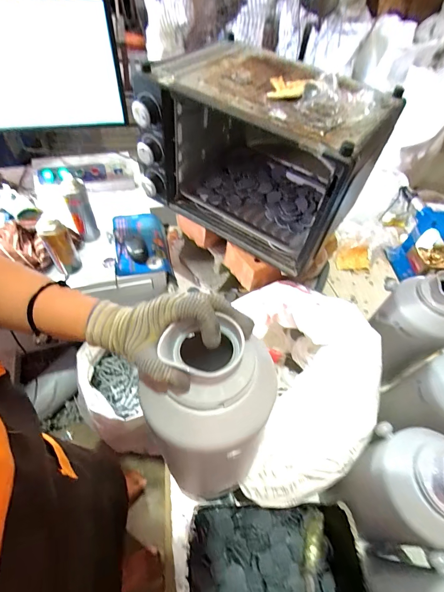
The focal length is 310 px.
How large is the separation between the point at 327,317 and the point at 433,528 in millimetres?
357

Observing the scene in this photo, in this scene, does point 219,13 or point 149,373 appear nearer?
point 149,373

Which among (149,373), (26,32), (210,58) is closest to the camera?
(149,373)

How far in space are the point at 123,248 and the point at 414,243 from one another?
1017 mm

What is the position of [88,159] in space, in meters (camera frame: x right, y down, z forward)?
(-0.503, -0.514, 1.170)

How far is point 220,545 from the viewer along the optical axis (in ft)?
1.925

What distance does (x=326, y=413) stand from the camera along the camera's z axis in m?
0.556

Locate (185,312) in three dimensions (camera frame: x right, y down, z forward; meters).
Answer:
(-0.035, 0.016, 0.299)

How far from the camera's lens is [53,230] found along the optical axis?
788 mm

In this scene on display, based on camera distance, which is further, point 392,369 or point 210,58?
point 392,369

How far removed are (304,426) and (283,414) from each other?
0.134ft

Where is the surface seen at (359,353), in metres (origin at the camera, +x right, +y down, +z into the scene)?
(0.269, 0.112, 0.609)

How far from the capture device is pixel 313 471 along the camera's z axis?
511 millimetres

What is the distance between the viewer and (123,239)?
3.217 ft

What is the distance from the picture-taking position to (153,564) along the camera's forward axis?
106.8 centimetres

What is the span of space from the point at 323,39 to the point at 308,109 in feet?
7.339

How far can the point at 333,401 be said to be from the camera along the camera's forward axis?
0.565 meters

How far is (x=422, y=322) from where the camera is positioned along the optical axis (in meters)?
0.650

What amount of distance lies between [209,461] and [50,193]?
1080 millimetres

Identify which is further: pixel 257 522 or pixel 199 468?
pixel 257 522

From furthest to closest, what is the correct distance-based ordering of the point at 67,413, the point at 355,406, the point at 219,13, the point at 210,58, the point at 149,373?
the point at 219,13 → the point at 67,413 → the point at 210,58 → the point at 355,406 → the point at 149,373

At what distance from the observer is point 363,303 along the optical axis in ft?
3.387

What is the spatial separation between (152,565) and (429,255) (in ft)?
4.794
